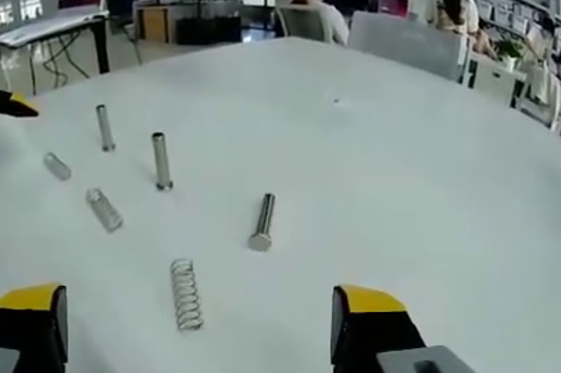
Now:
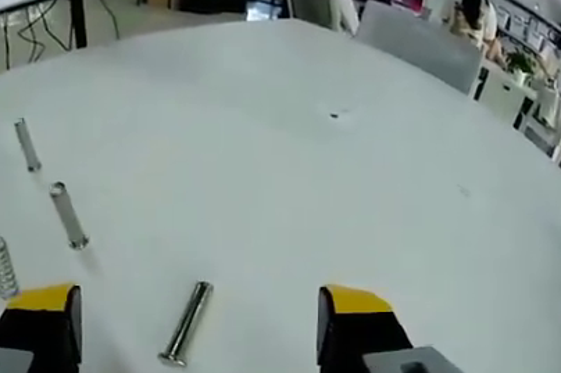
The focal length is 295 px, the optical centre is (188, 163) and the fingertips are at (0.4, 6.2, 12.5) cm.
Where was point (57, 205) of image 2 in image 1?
[155, 149]
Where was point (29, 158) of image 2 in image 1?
[105, 139]
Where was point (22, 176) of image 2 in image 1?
[99, 155]
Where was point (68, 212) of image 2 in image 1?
[162, 157]
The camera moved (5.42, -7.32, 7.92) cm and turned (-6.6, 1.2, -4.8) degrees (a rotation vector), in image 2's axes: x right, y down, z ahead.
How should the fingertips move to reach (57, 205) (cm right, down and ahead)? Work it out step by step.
Same point in image 1: (155, 149)
Lens distortion: too large to triangulate
Depth ~ 17.5 cm
Right of the camera ~ -8.4 cm
Down from the camera ~ 2.7 cm
Offset = (right, down, depth) - fingertips = (-8.4, 2.7, 17.5) - (0.4, 6.2, 12.5) = (-8.8, -3.5, 5.0) cm
Would the fingertips close on that exact spot? no
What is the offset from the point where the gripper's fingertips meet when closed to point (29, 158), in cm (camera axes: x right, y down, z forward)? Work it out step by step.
Same point in image 1: (105, 139)
Lens distortion: too large to triangulate
Depth ~ 26.0 cm
Right of the camera ~ -15.5 cm
Down from the camera ~ -0.5 cm
Offset = (right, down, depth) - fingertips = (-15.5, -0.5, 26.0) - (0.4, 6.2, 12.5) = (-15.9, -6.7, 13.5) cm
Would the fingertips close on that exact spot? no
